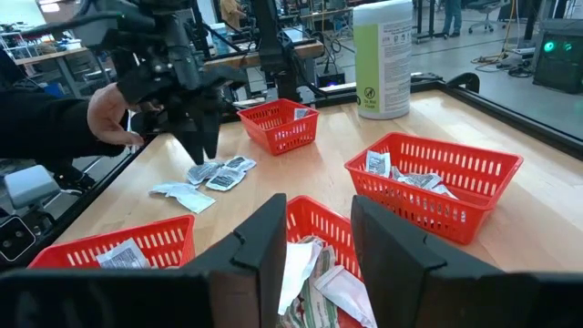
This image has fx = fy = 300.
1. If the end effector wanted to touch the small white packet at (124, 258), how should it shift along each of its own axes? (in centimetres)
left: 17.4, then down: 12.9, then forward: 13.9
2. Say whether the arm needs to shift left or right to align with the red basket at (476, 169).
right
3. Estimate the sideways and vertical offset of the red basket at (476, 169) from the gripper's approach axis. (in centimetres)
right: 20.5, then down: 7.1
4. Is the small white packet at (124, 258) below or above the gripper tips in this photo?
below
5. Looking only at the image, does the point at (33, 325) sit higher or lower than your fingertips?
lower
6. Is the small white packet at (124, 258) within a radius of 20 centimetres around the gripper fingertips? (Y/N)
N
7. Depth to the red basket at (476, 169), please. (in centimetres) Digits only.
34.5
